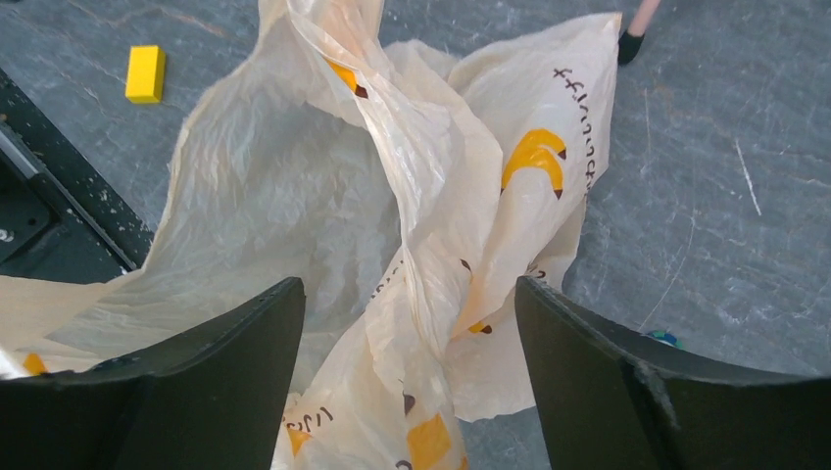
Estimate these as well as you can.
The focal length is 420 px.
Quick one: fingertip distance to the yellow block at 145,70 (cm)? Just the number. 36.6
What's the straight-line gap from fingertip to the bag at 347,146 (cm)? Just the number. 24.6
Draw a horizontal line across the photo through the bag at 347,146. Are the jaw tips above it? no
